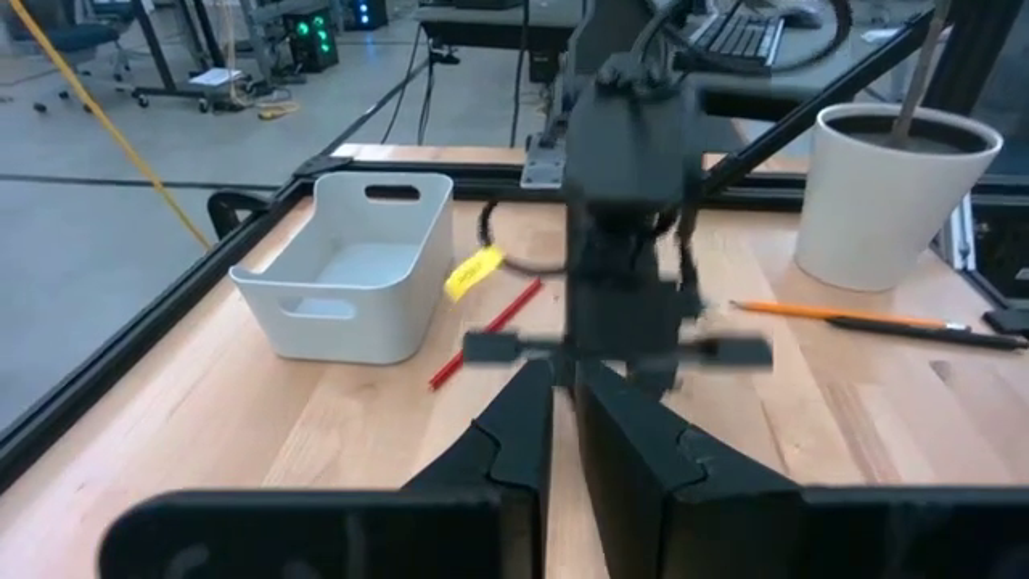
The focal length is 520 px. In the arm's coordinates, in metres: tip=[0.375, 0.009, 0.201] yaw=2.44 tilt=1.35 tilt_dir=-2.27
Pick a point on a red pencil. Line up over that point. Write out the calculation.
Red pencil: at (516, 304)
Spot straight below the gripper: below the image
Error right in the image ~ -0.017 m
Error up in the image ~ 0.313 m
Image right, in the arm's axes = (cos(yaw), sin(yaw)) = (cos(2.44), sin(2.44)) = (-0.764, 0.645)
Image up, in the arm's axes = (-sin(yaw), cos(yaw)) = (-0.645, -0.764)
Move = error right * image right + error up * image up = -0.017 * (-0.764, 0.645) + 0.313 * (-0.645, -0.764) = (-0.189, -0.250) m
Goal = tip + move = (0.375, 0.009) + (-0.189, -0.250) = (0.186, -0.241) m
Length of the move = sqrt((-0.189)**2 + (-0.250)**2) = 0.313 m
Already lined up (within 0.02 m)? 0.313 >= 0.02, so no
